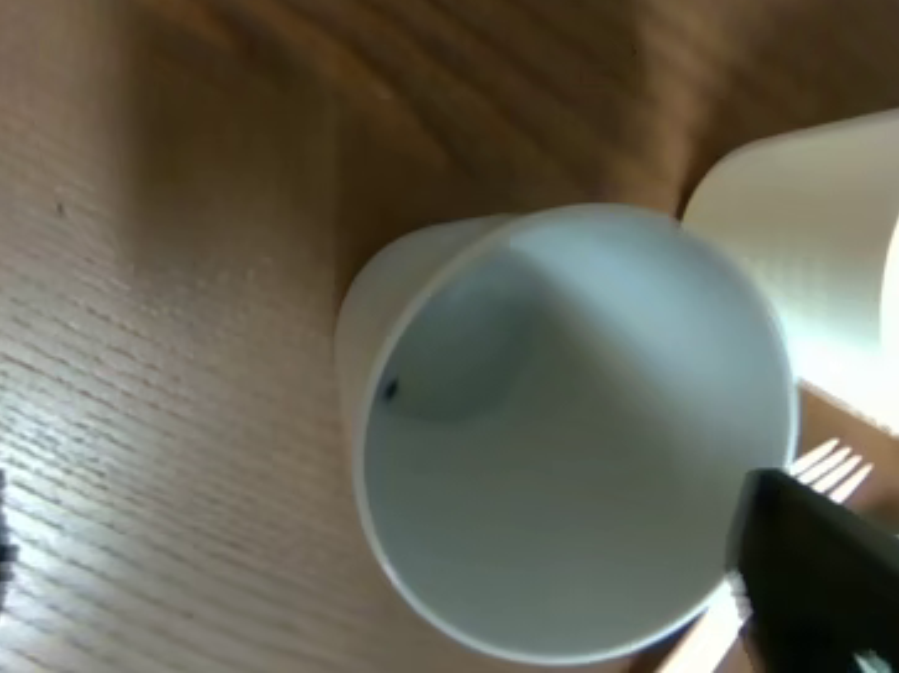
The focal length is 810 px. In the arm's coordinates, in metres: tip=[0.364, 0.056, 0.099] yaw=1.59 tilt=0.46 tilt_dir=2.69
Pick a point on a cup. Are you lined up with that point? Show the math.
Cup: at (568, 397)
Spot straight below the gripper: (257, 337)
Error right in the picture ≈ 0.075 m
Error up in the picture ≈ -0.013 m
Picture right, in the arm's axes = (cos(yaw), sin(yaw)) = (cos(1.59), sin(1.59)) = (-0.019, 1.000)
Picture up, in the arm's axes = (-sin(yaw), cos(yaw)) = (-1.000, -0.019)
Move = error right · picture right + error up · picture up = 0.075 · (-0.019, 1.000) + (-0.013) · (-1.000, -0.019) = (0.012, 0.075) m
Target = tip + move = (0.364, 0.056) + (0.012, 0.075) = (0.376, 0.131) m
Distance to move = √(0.012² + 0.075²) = 0.076 m
Lined up (within 0.02 m)? 0.076 ≥ 0.02, so no
